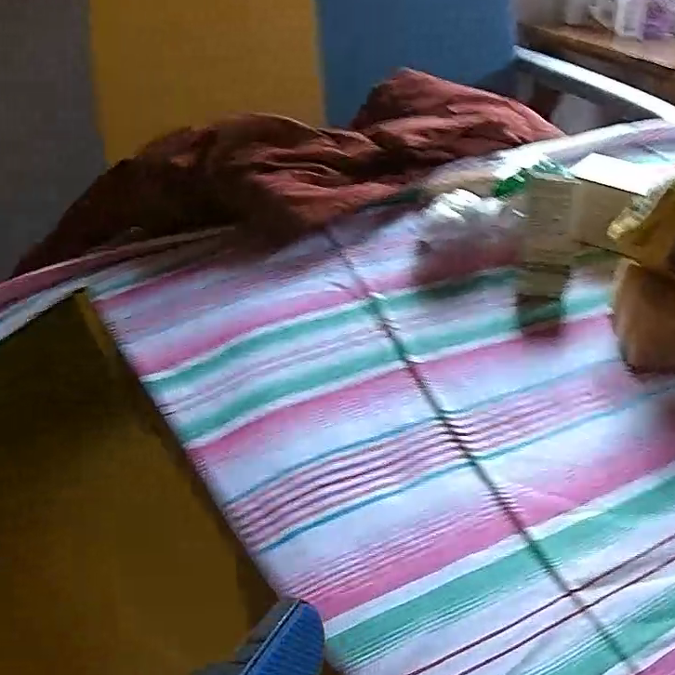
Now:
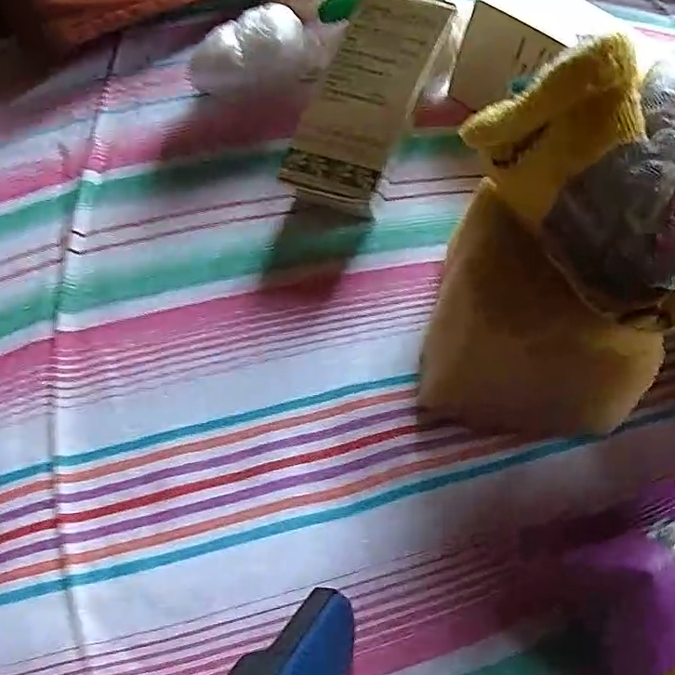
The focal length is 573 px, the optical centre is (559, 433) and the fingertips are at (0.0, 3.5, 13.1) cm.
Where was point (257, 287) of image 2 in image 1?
[519, 335]
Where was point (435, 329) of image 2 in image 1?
[629, 327]
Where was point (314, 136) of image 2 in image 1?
[534, 254]
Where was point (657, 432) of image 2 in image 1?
out of view
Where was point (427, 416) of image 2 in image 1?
[636, 370]
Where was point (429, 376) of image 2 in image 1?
[632, 349]
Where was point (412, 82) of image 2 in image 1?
[569, 223]
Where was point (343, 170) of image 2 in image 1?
[559, 267]
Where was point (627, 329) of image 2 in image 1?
out of view
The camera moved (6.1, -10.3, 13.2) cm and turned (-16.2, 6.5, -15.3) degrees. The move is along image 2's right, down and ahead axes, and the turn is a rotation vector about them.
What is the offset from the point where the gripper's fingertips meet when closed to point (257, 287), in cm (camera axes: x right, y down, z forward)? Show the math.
Match in image 1: (519, 335)
Lens distortion: too large to triangulate
Depth by eye ≈ 14.7 cm
Right of the camera ≈ -8.9 cm
Down from the camera ≈ -4.3 cm
Offset = (right, down, depth) − fingertips = (-8.9, -4.3, 14.7) − (0.0, 3.5, 13.1) = (-8.9, -7.8, 1.6) cm
Would closing now pinch that exact spot? no
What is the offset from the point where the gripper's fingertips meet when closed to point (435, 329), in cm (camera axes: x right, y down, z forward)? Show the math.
Match in image 1: (629, 327)
Lens distortion: small
With the camera's turn undone = (629, 327) rotated by (16.2, -6.5, 15.3) degrees = (618, 166)
Shift in x = 618 − 435 = 183 px
Pixels from centre = 618 − 559 = 59 px
Depth = (focal length × move right − pixels from centre × move ahead) ÷ shift = (573 × 6.1 − 59 × 13.2) ÷ 183 = (3495.3 − 778.8) ÷ 183 = 2716.5 ÷ 183 = 14.8 cm
Right of the camera = (x − centre x) × depth ÷ focal length = (435 − 559) × 14.8 ÷ 573 = -3.2 cm
Down from the camera = (y − centre y) × depth ÷ focal length = (329 − 433) × 14.8 ÷ 573 = -2.7 cm
Offset = (right, down, depth) − fingertips = (-3.2, -2.7, 14.8) − (0.0, 3.5, 13.1) = (-3.2, -6.2, 1.7) cm
Would closing now pinch that exact spot? no
